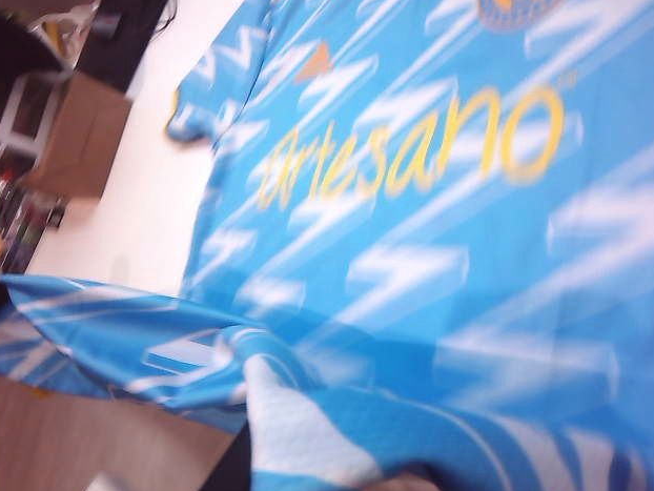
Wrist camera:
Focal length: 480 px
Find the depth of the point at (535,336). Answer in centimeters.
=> 23.4 cm
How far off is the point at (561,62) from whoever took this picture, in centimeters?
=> 27.1 cm
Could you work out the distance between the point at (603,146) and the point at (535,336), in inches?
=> 4.0 in
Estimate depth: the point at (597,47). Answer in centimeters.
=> 26.0 cm
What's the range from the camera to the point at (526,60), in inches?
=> 11.3 in
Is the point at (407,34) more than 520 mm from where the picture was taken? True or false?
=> False
